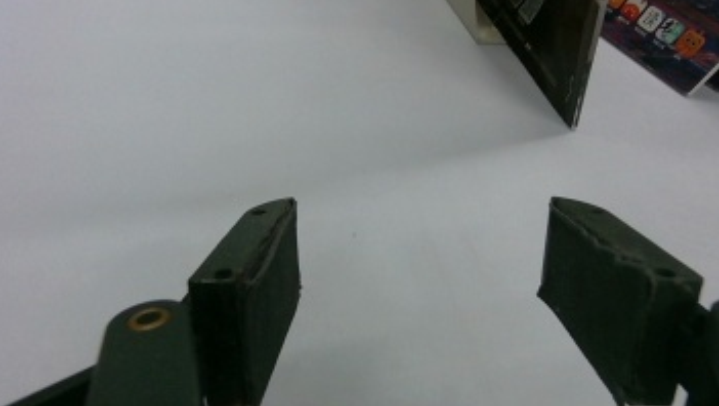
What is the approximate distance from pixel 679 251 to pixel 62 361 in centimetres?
22.7

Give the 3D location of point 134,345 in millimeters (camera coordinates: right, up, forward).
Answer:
(-31, -20, 64)

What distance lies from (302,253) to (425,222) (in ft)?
0.163

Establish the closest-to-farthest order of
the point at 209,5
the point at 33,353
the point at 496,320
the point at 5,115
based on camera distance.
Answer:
the point at 33,353
the point at 496,320
the point at 5,115
the point at 209,5

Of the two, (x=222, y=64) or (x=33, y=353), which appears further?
(x=222, y=64)

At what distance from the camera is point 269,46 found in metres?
0.238

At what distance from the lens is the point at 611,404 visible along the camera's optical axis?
0.449 ft

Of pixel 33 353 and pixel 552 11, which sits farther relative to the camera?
pixel 552 11

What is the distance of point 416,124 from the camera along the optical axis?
0.213 meters

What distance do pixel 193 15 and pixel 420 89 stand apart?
0.131 meters

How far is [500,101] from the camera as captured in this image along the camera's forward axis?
23.4 centimetres

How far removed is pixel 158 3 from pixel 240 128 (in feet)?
0.369

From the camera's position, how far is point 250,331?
73 millimetres

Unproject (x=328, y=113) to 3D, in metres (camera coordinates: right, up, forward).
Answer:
(-0.014, 0.042, 0.208)

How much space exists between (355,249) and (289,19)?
0.528 ft

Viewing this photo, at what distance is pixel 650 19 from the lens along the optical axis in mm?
273

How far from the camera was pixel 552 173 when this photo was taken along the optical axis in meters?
0.203

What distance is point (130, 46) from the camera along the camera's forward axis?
0.723 ft

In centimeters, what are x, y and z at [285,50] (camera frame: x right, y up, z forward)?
(-3.9, 8.1, 23.7)

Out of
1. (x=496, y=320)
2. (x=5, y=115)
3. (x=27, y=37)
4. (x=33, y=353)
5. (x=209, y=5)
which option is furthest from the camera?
(x=209, y=5)

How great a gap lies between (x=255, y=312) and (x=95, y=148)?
0.453ft

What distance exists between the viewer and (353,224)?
0.169m

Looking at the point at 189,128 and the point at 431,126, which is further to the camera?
the point at 431,126
